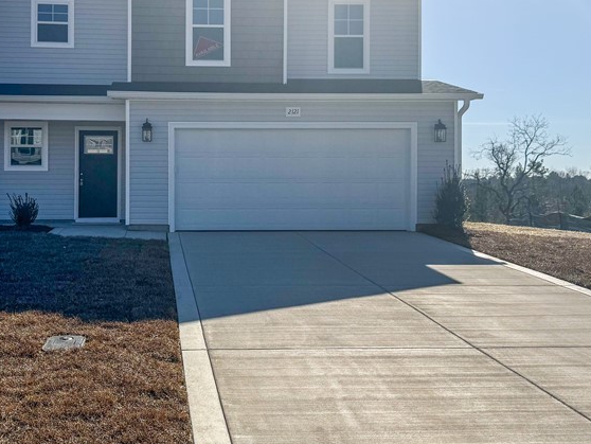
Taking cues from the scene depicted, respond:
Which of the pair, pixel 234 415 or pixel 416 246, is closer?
pixel 234 415

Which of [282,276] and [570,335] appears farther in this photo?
[282,276]

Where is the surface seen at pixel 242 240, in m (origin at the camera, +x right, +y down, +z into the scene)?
(-1.03, 0.33, 12.52)

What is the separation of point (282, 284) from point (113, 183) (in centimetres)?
802

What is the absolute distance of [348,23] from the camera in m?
15.7

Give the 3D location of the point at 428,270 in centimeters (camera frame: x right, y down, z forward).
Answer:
(191, 69, 1019)

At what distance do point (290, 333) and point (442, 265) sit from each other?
185 inches

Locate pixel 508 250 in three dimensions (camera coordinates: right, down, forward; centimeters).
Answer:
(365, 46, 1223)

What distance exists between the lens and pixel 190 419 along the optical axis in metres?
4.51

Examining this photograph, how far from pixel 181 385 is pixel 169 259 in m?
5.31

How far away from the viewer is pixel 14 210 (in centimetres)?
1332

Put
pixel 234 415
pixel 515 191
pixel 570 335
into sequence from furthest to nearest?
pixel 515 191 > pixel 570 335 > pixel 234 415

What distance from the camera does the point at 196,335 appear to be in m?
6.37

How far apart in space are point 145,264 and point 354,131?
6232 mm

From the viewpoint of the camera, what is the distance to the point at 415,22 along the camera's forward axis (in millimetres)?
16025

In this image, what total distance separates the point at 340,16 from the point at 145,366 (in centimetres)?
1218

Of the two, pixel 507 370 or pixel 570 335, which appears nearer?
pixel 507 370

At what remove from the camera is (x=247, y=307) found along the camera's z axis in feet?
24.7

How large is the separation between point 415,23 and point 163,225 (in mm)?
7774

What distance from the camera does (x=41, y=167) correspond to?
15026 mm

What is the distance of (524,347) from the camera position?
662 centimetres

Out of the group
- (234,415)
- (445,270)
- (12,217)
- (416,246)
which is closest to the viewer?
(234,415)

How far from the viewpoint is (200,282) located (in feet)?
28.6
